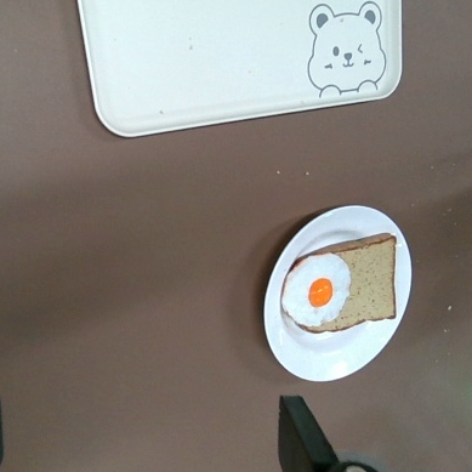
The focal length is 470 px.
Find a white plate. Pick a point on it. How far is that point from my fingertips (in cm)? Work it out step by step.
Where the fingertips would meet: pixel (142, 406), depth ≈ 16.4 cm
White plate: pixel (328, 356), depth ≈ 59.6 cm
Ahead = object depth - fingertip depth = 59.6 - 16.4 = 43.2 cm
Right of the fingertips ≈ 20.9 cm
Down from the fingertips ≈ 10.0 cm
Total distance = √(ahead² + right² + down²) = √(43.2² + 20.9² + 10.0²) = 49.0 cm
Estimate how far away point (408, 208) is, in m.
0.629
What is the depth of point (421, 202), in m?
0.637
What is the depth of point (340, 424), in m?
0.660
